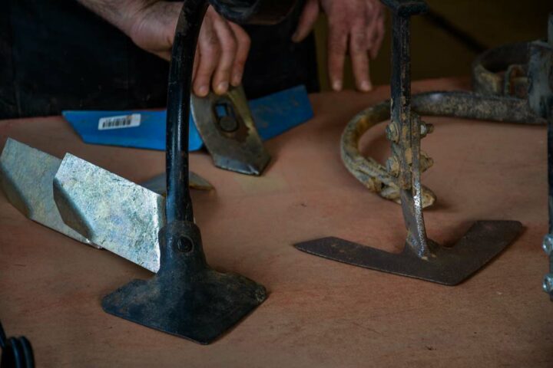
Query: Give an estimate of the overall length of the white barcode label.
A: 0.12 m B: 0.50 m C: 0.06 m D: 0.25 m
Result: C
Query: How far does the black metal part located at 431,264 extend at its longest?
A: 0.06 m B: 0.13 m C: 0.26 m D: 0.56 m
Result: C
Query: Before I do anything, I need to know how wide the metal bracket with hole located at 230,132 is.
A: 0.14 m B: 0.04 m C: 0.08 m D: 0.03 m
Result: C
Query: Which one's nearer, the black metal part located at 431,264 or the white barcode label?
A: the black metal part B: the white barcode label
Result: A
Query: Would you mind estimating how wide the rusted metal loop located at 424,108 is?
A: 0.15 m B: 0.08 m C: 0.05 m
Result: A
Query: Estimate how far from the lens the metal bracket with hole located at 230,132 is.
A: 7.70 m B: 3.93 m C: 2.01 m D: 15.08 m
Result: C
